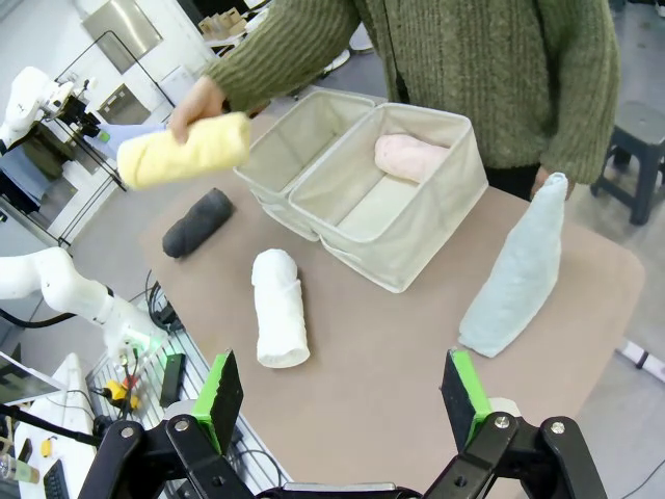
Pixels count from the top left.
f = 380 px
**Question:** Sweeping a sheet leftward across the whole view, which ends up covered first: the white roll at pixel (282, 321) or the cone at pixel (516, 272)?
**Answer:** The cone.

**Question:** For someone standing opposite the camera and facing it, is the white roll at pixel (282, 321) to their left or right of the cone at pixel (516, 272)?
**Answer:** Right.

